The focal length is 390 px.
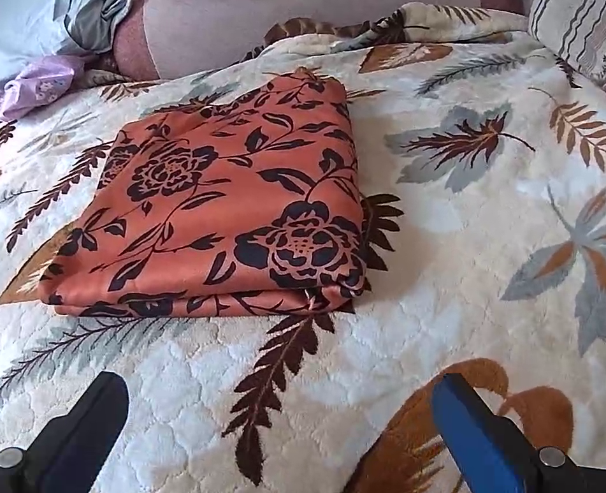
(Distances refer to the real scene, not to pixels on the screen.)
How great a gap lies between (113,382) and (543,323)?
0.756 ft

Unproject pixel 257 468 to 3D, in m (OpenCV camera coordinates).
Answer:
(-0.022, 0.114, 0.178)

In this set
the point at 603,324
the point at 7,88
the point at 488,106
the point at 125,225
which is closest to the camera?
the point at 603,324

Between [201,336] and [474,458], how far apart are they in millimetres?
193

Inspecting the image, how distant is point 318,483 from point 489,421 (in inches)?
4.72

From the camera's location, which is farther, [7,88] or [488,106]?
[7,88]

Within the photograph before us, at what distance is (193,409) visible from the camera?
20.4 cm

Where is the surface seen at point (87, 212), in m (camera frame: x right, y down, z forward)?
(-0.180, -0.030, 0.293)

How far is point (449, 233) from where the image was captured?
0.274 meters

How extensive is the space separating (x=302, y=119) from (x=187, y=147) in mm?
106

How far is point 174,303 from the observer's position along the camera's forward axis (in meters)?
0.247

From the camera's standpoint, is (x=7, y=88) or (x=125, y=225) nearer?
(x=125, y=225)

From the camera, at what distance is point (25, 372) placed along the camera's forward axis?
23.4 cm

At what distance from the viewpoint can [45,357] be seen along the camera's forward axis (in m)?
0.242

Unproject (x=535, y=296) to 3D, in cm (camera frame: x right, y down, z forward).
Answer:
(15.1, 3.1, 22.0)

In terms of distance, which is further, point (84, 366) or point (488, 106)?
point (488, 106)

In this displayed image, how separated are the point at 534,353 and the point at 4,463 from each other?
0.799 ft

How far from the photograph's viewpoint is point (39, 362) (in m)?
0.238

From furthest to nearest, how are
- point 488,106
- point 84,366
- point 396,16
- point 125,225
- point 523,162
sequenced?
point 396,16 > point 488,106 > point 523,162 > point 125,225 > point 84,366

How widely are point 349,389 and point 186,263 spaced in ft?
0.392

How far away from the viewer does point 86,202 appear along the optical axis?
39.2 cm

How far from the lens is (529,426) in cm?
16.7

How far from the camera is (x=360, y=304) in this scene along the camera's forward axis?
24.3 cm
